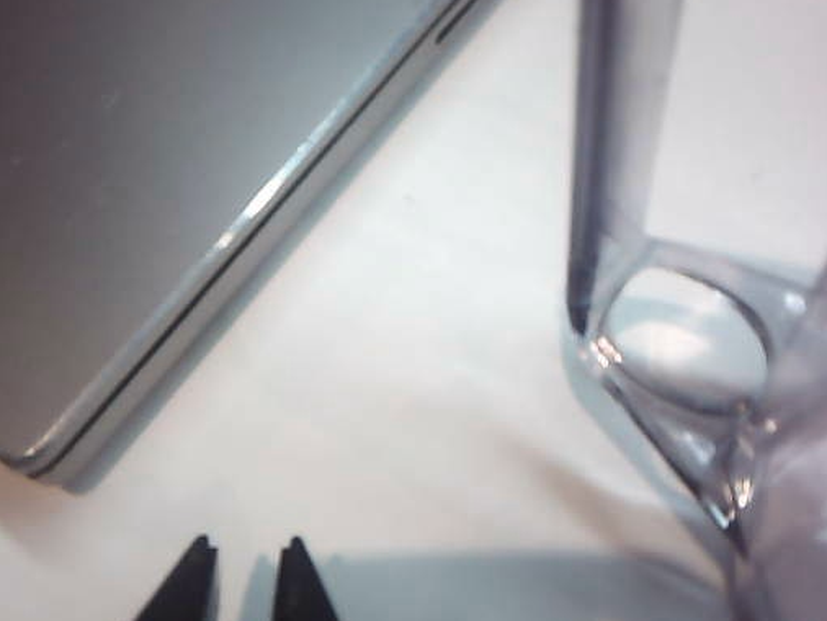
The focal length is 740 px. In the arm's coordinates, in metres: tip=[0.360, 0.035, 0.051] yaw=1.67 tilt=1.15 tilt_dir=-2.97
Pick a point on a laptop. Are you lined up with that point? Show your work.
Laptop: pixel (72, 98)
Going straight down, the gripper lands at: (297, 610)
Gap right in the image ~ -0.052 m
Gap up in the image ~ 0.106 m
Image right, in the arm's axes = (cos(yaw), sin(yaw)) = (cos(1.67), sin(1.67)) = (-0.099, 0.995)
Image up, in the arm's axes = (-sin(yaw), cos(yaw)) = (-0.995, -0.099)
Move = gap right * image right + gap up * image up = -0.052 * (-0.099, 0.995) + 0.106 * (-0.995, -0.099) = (-0.100, -0.062) m
Target = tip + move = (0.360, 0.035) + (-0.100, -0.062) = (0.260, -0.027) m
Length of the move = sqrt((-0.100)**2 + (-0.062)**2) = 0.118 m
Lined up (within 0.02 m)? 0.118 >= 0.02, so no
